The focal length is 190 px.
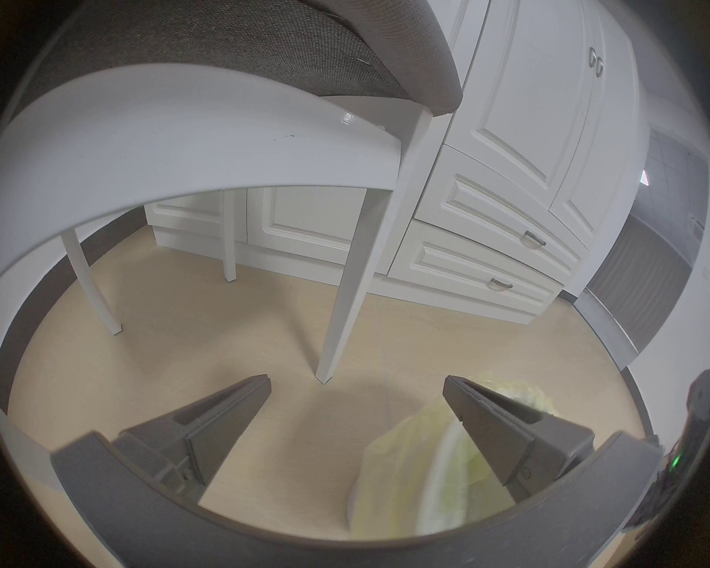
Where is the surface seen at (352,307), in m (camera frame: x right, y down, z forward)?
(-0.002, 0.026, 0.216)

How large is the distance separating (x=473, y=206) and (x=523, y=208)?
0.536 ft

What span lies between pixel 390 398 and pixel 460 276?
0.414 meters

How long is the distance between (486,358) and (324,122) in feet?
2.212

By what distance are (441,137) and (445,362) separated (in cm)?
53.7

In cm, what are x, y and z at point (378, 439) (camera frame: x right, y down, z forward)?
(4.1, 27.3, 27.9)

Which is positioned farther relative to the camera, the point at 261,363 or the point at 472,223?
the point at 472,223

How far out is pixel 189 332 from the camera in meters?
0.326

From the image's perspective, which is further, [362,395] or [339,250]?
[339,250]

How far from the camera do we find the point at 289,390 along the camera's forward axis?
1.021ft

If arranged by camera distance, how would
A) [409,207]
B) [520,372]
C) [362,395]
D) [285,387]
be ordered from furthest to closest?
1. [520,372]
2. [409,207]
3. [362,395]
4. [285,387]

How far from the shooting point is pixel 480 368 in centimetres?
46.3

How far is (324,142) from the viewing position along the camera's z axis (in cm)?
6.7

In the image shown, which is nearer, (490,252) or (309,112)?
(309,112)

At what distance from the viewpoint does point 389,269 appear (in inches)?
21.10

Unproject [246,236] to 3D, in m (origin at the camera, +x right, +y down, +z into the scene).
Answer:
(-0.292, -0.130, 0.471)

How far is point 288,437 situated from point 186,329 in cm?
30.9

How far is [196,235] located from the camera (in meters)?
0.467

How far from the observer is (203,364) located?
29.1cm

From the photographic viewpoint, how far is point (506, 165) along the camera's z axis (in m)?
0.337

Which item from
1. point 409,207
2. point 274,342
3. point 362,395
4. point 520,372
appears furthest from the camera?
point 520,372

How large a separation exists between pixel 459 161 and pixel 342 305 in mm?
404

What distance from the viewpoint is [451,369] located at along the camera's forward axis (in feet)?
1.456
